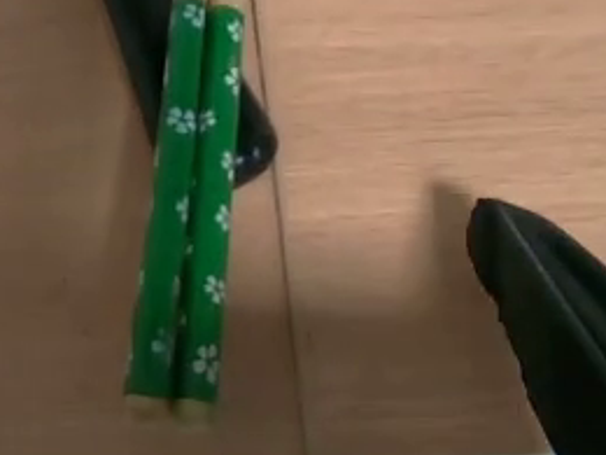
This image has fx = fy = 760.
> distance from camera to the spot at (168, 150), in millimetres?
~141 mm
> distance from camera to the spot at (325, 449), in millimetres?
~152 mm
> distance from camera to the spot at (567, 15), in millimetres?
~196 mm
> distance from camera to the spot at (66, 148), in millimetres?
~162 mm
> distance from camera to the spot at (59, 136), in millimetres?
~163 mm
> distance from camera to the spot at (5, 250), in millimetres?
~153 mm
